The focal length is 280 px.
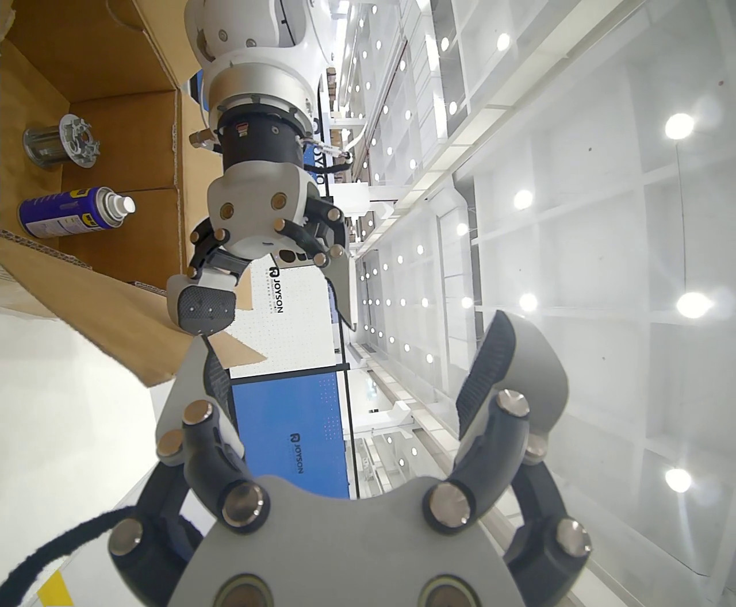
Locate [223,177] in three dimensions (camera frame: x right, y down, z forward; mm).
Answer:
(-89, -92, 189)

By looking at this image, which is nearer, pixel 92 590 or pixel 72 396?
pixel 72 396

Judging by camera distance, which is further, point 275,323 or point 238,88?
point 275,323

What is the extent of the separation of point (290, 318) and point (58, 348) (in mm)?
2159

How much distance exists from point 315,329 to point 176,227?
86.32 inches

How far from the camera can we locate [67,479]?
322 millimetres

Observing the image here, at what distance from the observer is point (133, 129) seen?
1.137 feet

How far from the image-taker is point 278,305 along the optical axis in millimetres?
2466

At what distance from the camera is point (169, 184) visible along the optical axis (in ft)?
1.136

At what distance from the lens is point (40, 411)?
0.975ft

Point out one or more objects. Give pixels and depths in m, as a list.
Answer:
- blue spray can (71, 212): 0.276 m
- metal fitting (61, 139): 0.278 m

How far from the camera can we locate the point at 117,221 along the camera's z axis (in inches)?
11.69

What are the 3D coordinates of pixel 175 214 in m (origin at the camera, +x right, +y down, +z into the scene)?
(-0.220, -0.119, 0.343)

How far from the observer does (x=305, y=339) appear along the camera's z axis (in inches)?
98.44

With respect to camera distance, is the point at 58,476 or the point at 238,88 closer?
the point at 238,88

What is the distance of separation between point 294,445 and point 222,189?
8.785 feet

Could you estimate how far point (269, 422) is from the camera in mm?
2471

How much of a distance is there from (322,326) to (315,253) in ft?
7.737
